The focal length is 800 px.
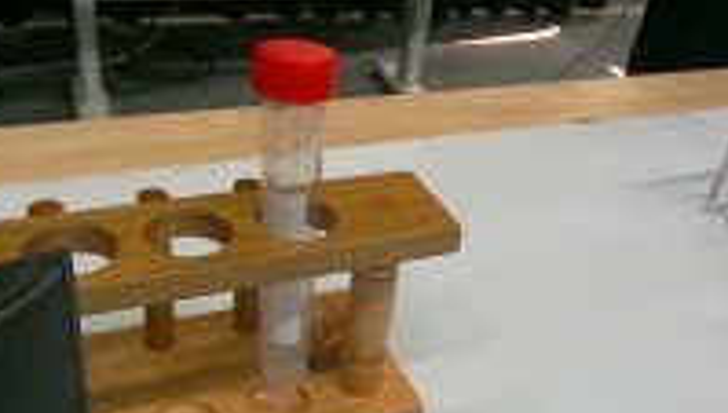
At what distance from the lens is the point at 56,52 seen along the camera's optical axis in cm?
199.2

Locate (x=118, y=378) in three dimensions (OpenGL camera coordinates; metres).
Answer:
(-0.080, -0.056, -0.259)

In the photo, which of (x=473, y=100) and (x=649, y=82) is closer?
(x=473, y=100)

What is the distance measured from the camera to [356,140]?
0.49 m

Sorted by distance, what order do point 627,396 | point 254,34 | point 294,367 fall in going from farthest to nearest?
point 254,34
point 627,396
point 294,367

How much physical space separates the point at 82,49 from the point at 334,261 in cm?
157.1

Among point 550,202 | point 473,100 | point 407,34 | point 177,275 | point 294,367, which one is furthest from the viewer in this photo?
point 407,34

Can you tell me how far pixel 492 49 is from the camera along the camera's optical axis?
2338mm

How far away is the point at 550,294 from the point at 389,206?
14.2 cm

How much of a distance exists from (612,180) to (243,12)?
1990mm

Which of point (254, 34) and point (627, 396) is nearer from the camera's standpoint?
point (627, 396)

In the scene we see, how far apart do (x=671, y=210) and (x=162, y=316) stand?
0.931ft

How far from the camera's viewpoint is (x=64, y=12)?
7.000 feet

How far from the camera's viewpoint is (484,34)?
242.5 centimetres

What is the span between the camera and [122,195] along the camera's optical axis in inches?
14.81

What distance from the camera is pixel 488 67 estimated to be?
87.06 inches

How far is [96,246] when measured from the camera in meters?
0.21

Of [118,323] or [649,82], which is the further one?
[649,82]

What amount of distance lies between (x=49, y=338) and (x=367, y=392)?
0.637ft

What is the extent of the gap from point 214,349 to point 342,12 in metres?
2.18

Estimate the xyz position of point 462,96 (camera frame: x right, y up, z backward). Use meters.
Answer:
(0.071, 0.077, -0.569)

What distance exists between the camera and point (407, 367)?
0.30 metres

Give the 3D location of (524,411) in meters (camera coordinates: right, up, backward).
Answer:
(0.059, -0.075, -0.285)
